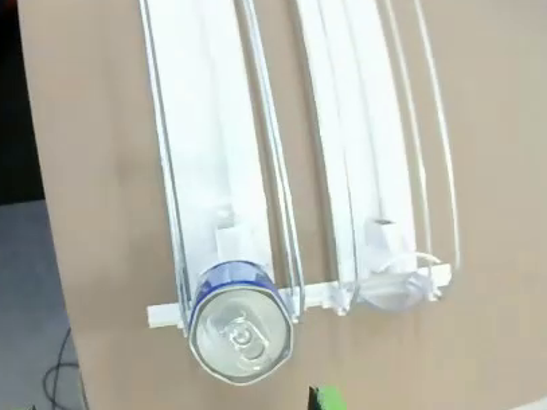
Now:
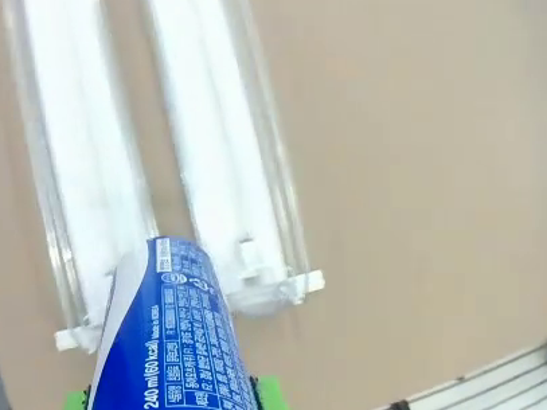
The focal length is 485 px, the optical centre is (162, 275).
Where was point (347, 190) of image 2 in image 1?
[484, 178]
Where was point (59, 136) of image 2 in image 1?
[173, 76]
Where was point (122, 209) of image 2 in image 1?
[243, 169]
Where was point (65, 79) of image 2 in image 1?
[183, 12]
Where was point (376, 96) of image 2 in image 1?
[518, 80]
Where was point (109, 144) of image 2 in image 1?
[232, 92]
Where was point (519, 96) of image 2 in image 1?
out of view
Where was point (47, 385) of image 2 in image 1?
[129, 367]
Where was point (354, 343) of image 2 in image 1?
[470, 348]
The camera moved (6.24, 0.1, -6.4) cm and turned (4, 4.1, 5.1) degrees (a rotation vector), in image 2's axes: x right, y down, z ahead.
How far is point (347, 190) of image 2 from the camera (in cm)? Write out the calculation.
Match in image 1: (484, 178)
Lens distortion: too large to triangulate
Depth by eye: about 42.2 cm
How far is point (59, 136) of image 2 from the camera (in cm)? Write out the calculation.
Match in image 1: (173, 76)
Lens distortion: too large to triangulate
Depth by eye: about 41.6 cm
